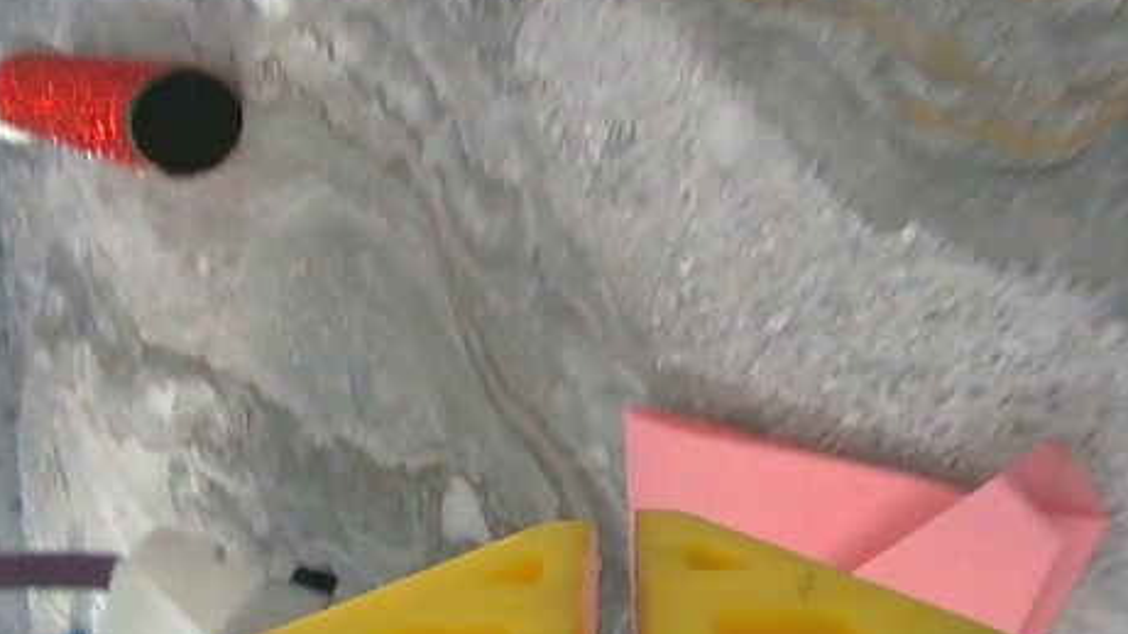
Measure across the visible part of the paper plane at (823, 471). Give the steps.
Physical size: about 8.3 cm
Edges: (631, 409), (1089, 559)
Size in the image = sqrt((1089 - 631)^2 + (559 - 409)^2) = 482 px
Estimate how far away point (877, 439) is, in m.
0.152
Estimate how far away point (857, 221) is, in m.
0.154
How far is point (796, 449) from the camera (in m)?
0.161
